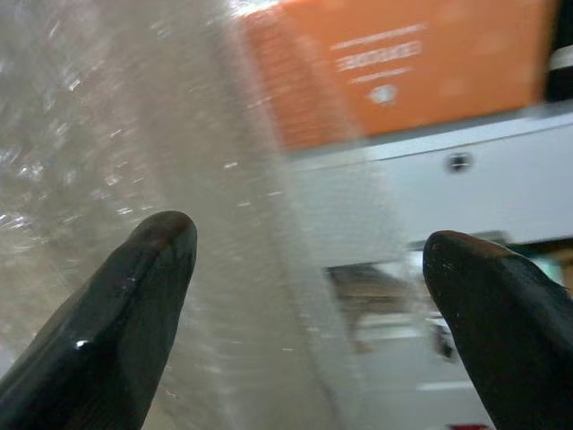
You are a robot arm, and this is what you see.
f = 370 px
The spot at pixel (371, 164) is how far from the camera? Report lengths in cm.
39.0

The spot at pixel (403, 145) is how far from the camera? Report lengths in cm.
38.0

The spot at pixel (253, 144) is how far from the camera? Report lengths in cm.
31.8

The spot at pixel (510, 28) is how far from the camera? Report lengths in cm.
31.1

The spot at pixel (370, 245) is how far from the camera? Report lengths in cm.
44.0

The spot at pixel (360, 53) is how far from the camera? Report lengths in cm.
33.3

